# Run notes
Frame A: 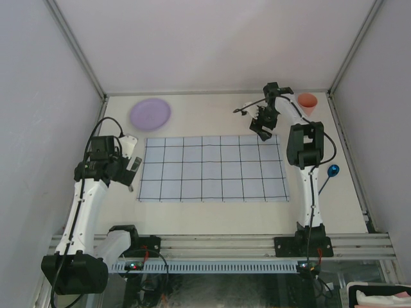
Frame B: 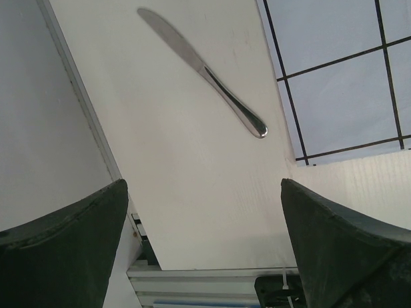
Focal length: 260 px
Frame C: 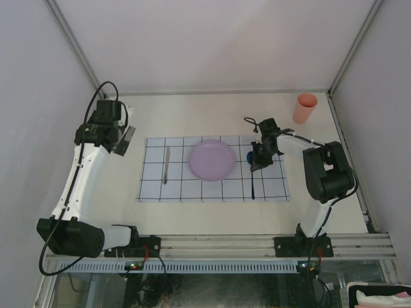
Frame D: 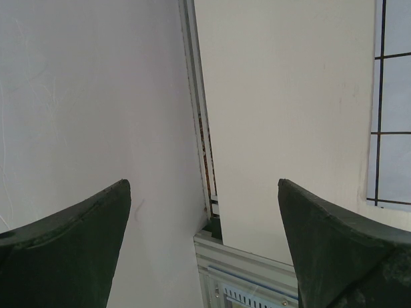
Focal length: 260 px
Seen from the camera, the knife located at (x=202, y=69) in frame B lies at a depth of 273 mm.
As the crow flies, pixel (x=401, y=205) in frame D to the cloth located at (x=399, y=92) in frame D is 132 mm.
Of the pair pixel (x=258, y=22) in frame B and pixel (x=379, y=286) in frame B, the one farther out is pixel (x=258, y=22) in frame B.
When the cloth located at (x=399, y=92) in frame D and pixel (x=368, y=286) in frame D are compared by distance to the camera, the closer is pixel (x=368, y=286) in frame D.
